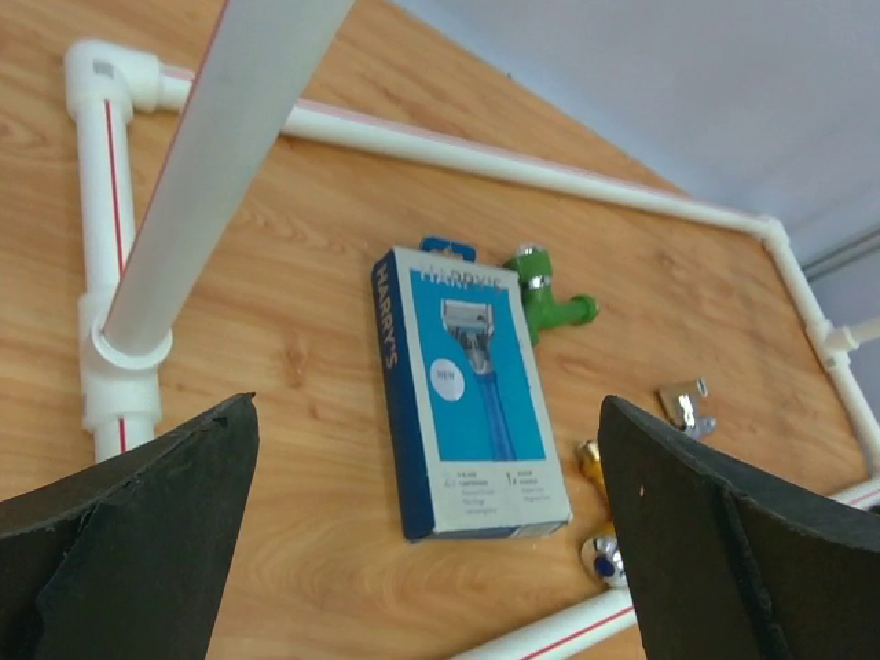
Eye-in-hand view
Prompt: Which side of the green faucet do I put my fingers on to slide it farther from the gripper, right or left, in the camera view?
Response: left

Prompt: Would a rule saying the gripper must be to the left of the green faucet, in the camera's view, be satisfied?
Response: yes

